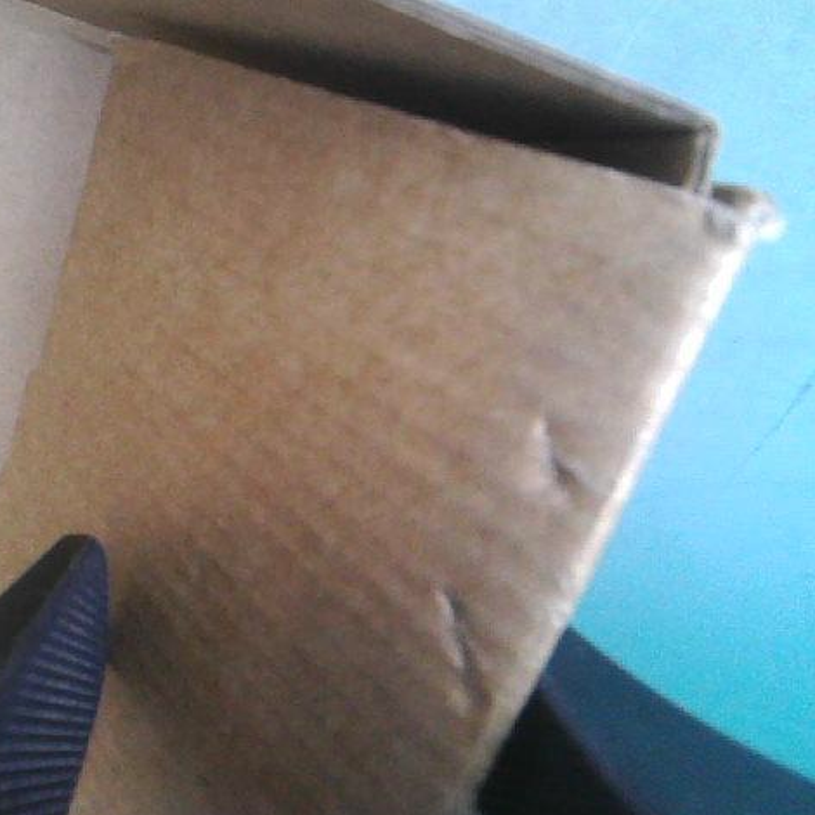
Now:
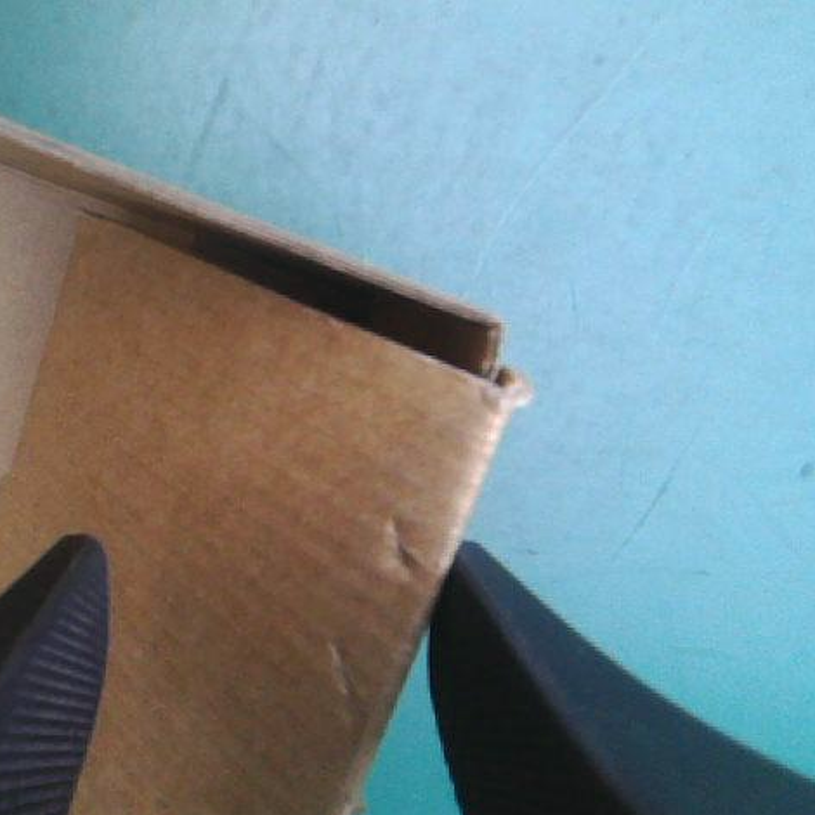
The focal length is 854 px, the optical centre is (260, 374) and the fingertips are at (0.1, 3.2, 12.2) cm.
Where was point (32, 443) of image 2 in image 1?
[61, 329]
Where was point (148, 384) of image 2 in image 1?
[197, 246]
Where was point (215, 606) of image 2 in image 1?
[279, 535]
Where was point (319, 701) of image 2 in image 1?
[421, 671]
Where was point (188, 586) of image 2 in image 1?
[244, 507]
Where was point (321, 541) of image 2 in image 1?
[431, 450]
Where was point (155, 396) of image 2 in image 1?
[206, 260]
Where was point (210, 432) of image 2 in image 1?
[277, 304]
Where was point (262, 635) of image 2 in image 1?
[341, 576]
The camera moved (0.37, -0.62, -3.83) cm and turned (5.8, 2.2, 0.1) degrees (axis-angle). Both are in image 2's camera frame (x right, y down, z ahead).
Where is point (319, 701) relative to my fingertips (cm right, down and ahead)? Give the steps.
Same point in image 1: (421, 671)
Lens distortion: small
Corrected for the turn = (421, 671) rotated by (-5.8, -2.2, -0.1) degrees = (394, 769)
Disparity in x = 394 - 319 = 75 px
Pixels from centre = 394 - 260 = 134 px
Depth = (focal length * move right - pixels from centre * move ahead) / disparity = (854 * 0.37 - 134 * (-3.83)) / 75 = (315.98 - (-513.22)) / 75 = 829.2 / 75 = 11.1 cm
Right of the camera = (x - centre x) * depth / focal length = (319 - 260) * 11.1 / 854 = 0.8 cm
Down from the camera = (y - centre y) * depth / focal length = (701 - 374) * 11.1 / 854 = 4.3 cm
From the fingertips = (right, down, depth) - fingertips = (0.8, 4.3, 11.1) - (0.1, 3.2, 12.2) = (0.7, 1.1, -1.1) cm
Is that point where the fingertips would close? yes
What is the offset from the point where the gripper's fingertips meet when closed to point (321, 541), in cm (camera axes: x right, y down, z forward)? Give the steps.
Same point in image 1: (431, 450)
Lens distortion: small
Corrected for the turn = (431, 450) rotated by (-5.8, -2.2, -0.1) degrees = (399, 537)
Disparity in x = 399 - 321 = 78 px
Pixels from centre = 399 - 260 = 139 px
Depth = (focal length * move right - pixels from centre * move ahead) / disparity = (854 * 0.37 - 139 * (-3.83)) / 78 = (315.98 - (-532.37)) / 78 = 848.35 / 78 = 10.9 cm
Right of the camera = (x - centre x) * depth / focal length = (321 - 260) * 10.9 / 854 = 0.8 cm
Down from the camera = (y - centre y) * depth / focal length = (541 - 374) * 10.9 / 854 = 2.1 cm
From the fingertips = (right, down, depth) - fingertips = (0.8, 2.1, 10.9) - (0.1, 3.2, 12.2) = (0.7, -1.1, -1.3) cm
Is that point where the fingertips would close? maybe
